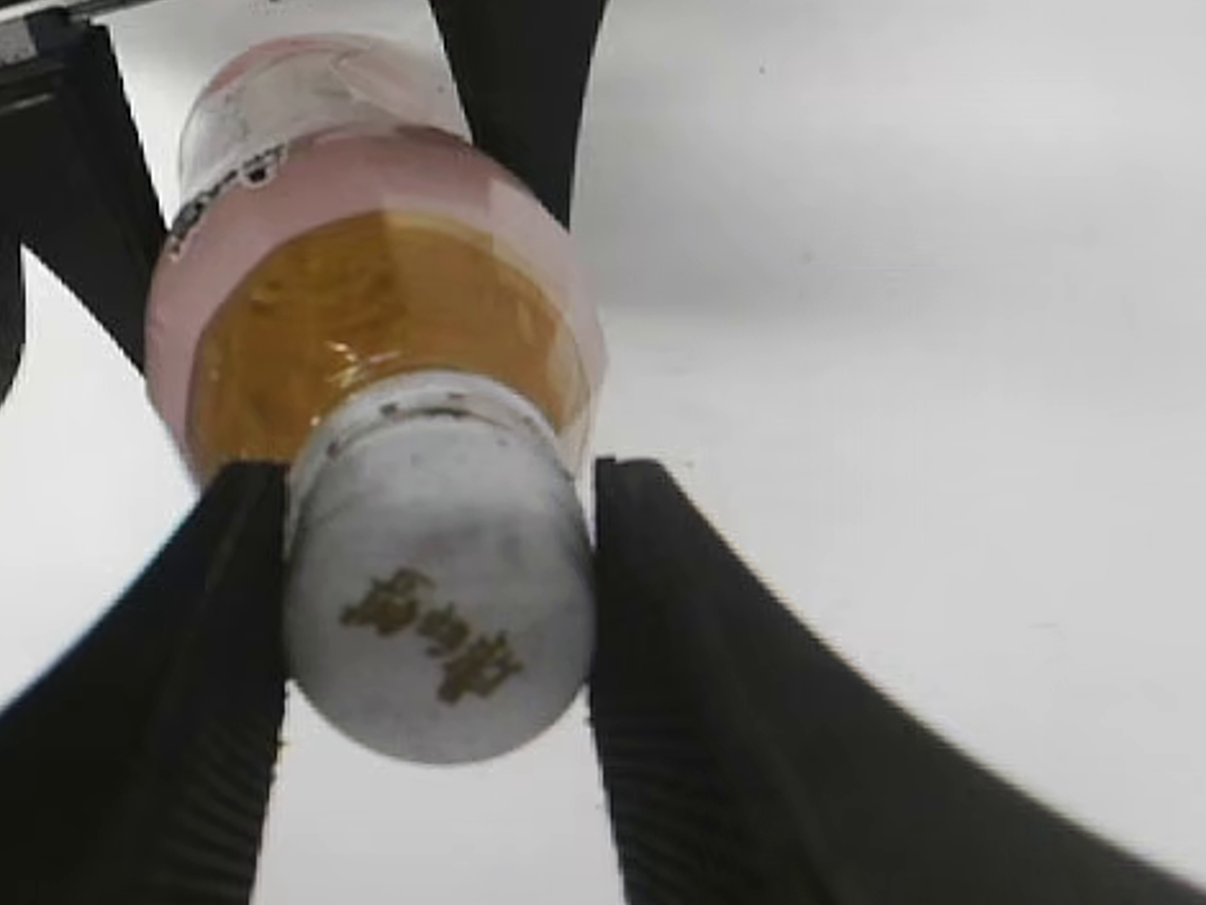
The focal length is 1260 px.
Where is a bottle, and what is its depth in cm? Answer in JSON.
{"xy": [375, 324], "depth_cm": 13.9}
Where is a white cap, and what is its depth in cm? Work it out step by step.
Position in the image: (442, 562)
Opposite edges: (440, 373), (440, 762)
Size in the image = 762 - 373 = 389 px
Real size ≈ 3.5 cm
Distance = focal length * real size / size in the image = 1260 * 3.5 / 389 = 11.3 cm
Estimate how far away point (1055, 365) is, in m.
0.365
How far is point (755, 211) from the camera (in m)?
0.343
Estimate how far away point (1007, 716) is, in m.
0.389
